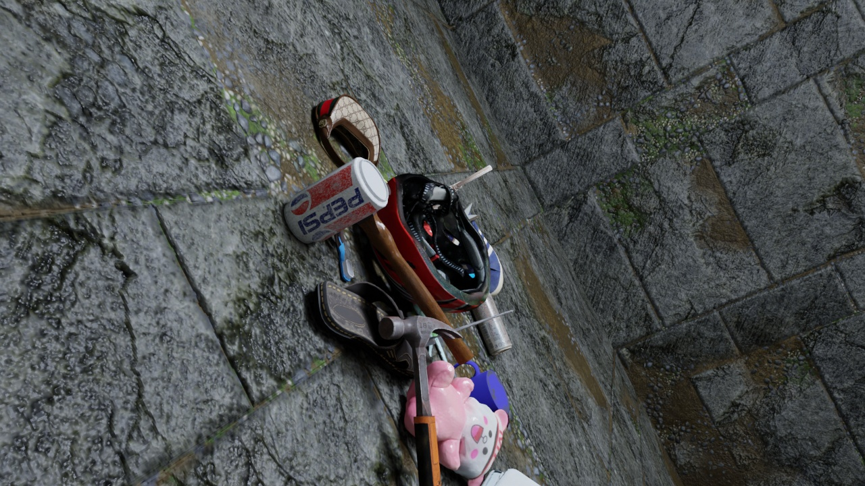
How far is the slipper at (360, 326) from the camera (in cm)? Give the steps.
Opposite edges: (316, 286), (411, 351)
Physical size across the view ≈ 16.7 cm
Apparent size = sqrt((411 - 316)^2 + (351 - 286)^2) = 115 px
Focal length ≈ 620 px
Distance from the camera = focal length * physical size / apparent size = 620 * 16.7 / 115 = 90.0 cm
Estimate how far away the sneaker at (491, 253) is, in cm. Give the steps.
Opposite edges: (471, 203), (500, 291)
Physical size across the view ≈ 21.4 cm
Apparent size = sqrt((500 - 471)^2 + (291 - 203)^2) = 93 px
Distance from the camera = focal length * physical size / apparent size = 620 * 21.4 / 93 = 142.7 cm
